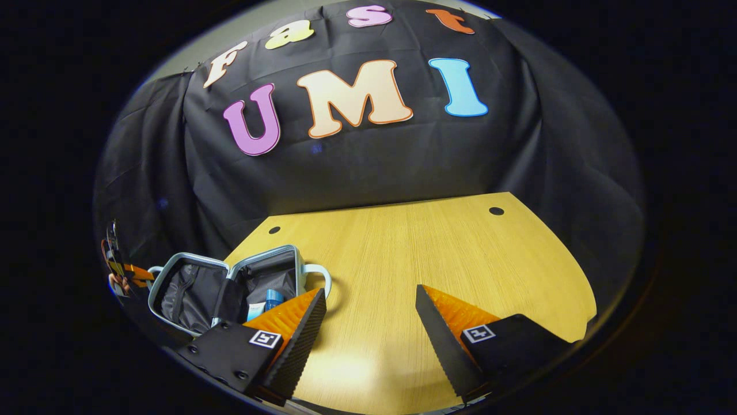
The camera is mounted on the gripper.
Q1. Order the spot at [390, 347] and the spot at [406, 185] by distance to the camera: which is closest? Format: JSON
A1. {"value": "spot at [390, 347]"}

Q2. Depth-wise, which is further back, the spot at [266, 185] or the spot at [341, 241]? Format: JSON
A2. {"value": "spot at [266, 185]"}

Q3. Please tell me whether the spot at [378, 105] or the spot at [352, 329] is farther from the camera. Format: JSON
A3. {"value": "spot at [378, 105]"}

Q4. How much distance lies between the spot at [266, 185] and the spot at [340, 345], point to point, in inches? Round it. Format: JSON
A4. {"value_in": 28}

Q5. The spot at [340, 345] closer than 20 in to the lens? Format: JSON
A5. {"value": true}

